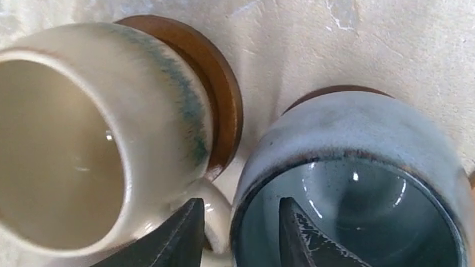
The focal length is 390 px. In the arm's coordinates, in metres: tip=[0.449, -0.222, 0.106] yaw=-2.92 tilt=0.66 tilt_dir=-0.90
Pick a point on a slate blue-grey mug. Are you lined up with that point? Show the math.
Slate blue-grey mug: pixel (396, 196)
Spot straight below the gripper: (241, 207)
Offset right in the picture ~ 0.057 m
Offset up in the picture ~ -0.015 m (as if seen from straight overhead; perspective puts the point's pixel above the landing spot)
Picture right, in the arm's axes = (cos(yaw), sin(yaw)) = (cos(-2.92), sin(-2.92)) = (-0.976, -0.220)
Picture up, in the arm's axes = (-sin(yaw), cos(yaw)) = (0.220, -0.976)
Move = offset right * picture right + offset up * picture up = 0.057 * (-0.976, -0.220) + (-0.015) * (0.220, -0.976) = (-0.059, 0.002) m
Goal = tip + move = (0.449, -0.222) + (-0.059, 0.002) = (0.390, -0.220) m
Distance to move = sqrt((-0.059)**2 + 0.002**2) = 0.059 m
Lined up (within 0.02 m)? 0.059 >= 0.02, so no
